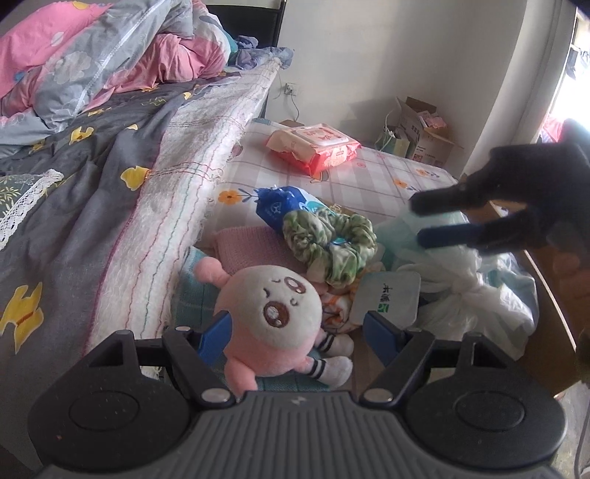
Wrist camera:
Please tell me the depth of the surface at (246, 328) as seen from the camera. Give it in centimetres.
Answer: approx. 19.0 centimetres
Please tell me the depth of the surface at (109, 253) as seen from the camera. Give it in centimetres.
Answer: approx. 20.0 centimetres
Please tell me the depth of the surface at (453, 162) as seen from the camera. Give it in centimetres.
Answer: approx. 163.5 centimetres
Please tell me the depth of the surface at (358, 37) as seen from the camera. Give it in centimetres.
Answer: approx. 144.1 centimetres
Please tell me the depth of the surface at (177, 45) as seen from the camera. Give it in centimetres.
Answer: approx. 69.0 centimetres
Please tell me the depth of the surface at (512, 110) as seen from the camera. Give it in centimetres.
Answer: approx. 117.3 centimetres
